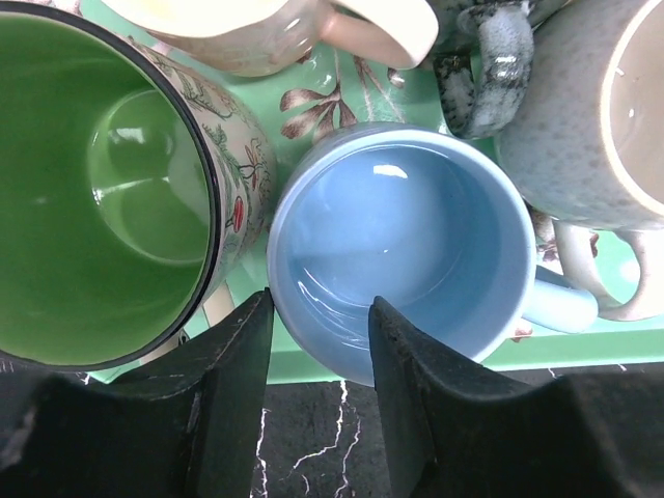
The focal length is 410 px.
Best lateral move for the gripper to clear the speckled grey mug near x=581, y=114: left.
The direction the green mug near x=114, y=176 must move sideways to be horizontally centred in the image is right.
Left/right direction to push the light blue mug near x=405, y=239 to the speckled grey mug near x=581, y=114: right.
the depth move for the green mug near x=114, y=176 to reach the speckled grey mug near x=581, y=114, relative to the camera, is closer
